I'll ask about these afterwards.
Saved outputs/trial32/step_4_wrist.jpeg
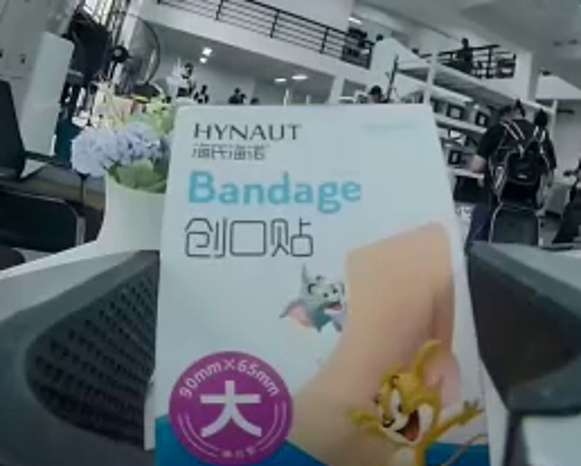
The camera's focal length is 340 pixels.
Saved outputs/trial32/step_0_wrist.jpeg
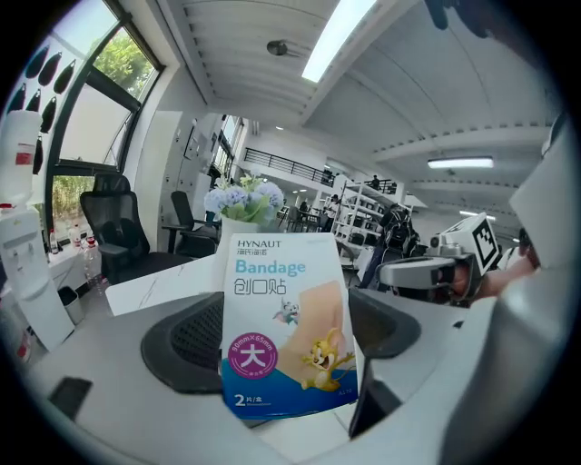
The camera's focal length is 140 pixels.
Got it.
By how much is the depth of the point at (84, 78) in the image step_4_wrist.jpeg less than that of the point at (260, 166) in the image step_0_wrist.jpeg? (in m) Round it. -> 2.3
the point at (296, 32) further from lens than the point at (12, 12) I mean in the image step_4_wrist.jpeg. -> Yes.
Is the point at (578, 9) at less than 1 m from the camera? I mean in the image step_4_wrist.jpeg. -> No.
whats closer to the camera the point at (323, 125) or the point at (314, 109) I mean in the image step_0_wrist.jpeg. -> point at (314, 109)
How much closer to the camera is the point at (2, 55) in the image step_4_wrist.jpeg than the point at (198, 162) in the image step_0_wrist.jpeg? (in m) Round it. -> 0.4
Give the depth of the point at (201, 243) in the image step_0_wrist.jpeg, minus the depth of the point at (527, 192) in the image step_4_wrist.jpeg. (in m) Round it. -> -0.6
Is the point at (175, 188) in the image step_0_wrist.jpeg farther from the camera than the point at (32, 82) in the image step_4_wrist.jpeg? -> No.
